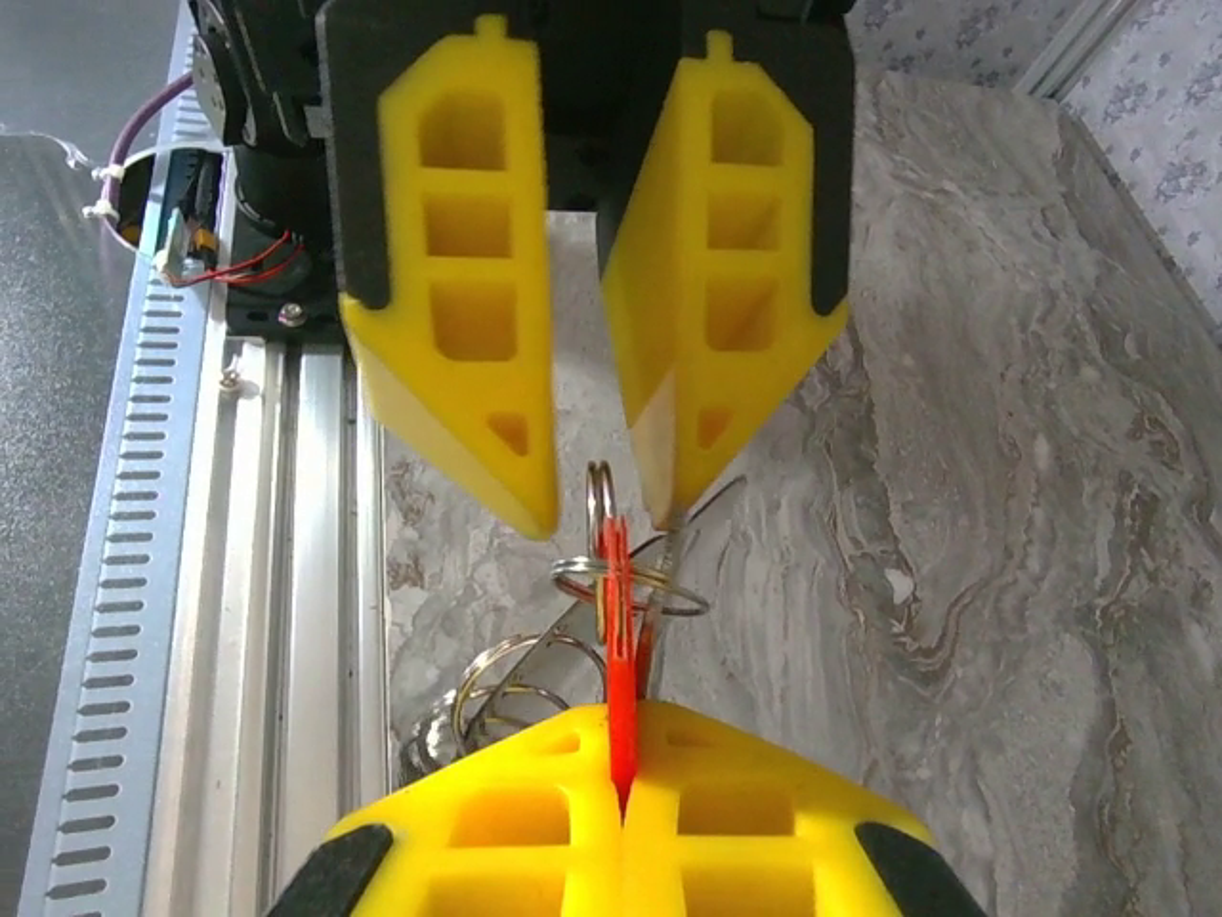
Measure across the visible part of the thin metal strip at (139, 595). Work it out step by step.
True size ≈ 4.1 cm
Edge pixels: (77, 585), (173, 601)
Apparent size = sqrt((173 - 77)^2 + (601 - 585)^2) = 97 px
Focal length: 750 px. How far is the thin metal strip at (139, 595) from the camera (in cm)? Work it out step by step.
Depth = focal length * true size / apparent size = 750 * 4.1 / 97 = 31.7 cm
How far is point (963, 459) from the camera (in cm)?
50.1
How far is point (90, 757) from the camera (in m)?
0.297
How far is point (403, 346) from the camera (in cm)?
9.2
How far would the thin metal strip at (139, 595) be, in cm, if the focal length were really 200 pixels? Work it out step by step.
Depth = focal length * true size / apparent size = 200 * 4.1 / 97 = 8.5 cm
